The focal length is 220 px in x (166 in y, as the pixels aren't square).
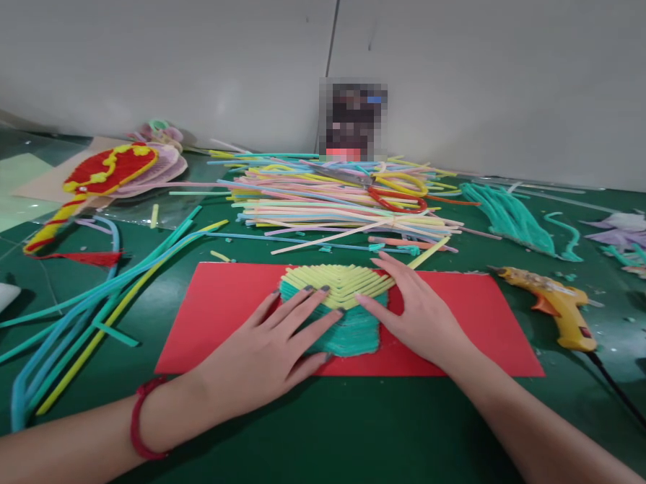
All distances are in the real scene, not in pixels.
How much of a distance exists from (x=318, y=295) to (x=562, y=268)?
0.386 meters

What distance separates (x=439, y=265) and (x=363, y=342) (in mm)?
181

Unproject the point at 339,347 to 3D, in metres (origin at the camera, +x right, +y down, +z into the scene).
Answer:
(0.017, 0.145, 0.232)

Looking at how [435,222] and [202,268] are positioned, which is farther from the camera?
[435,222]

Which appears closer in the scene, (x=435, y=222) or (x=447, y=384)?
(x=447, y=384)

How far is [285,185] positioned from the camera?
33.5 centimetres

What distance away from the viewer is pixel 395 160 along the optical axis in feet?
1.388

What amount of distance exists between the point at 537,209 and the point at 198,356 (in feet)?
2.055

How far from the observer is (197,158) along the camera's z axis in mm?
408

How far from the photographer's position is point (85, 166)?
330 mm

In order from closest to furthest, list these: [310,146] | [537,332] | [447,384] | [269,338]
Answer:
[269,338] → [447,384] → [537,332] → [310,146]

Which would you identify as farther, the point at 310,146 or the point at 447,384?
the point at 310,146

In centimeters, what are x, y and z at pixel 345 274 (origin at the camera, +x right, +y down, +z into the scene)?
(2.8, 5.4, 28.2)

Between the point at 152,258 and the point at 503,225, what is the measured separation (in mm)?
531

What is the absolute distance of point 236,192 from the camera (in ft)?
1.073

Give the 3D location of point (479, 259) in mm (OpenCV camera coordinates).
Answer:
(233, 35, 347)

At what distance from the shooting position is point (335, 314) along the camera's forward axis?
242 mm

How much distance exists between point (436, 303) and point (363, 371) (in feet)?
0.387

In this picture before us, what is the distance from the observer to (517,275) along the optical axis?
1.032 feet

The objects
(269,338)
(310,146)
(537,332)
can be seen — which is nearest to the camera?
(269,338)

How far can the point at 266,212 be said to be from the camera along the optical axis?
31.0 centimetres

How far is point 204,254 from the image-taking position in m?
0.290

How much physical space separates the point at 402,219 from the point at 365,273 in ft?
0.404
